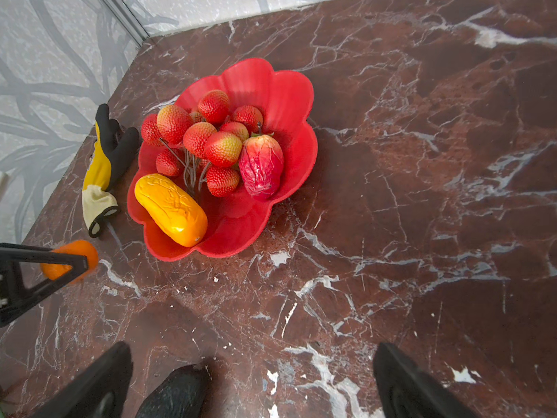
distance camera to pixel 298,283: 243 mm
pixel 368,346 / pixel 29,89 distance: 754 mm
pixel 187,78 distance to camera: 457 mm
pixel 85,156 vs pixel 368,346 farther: Pixel 85,156
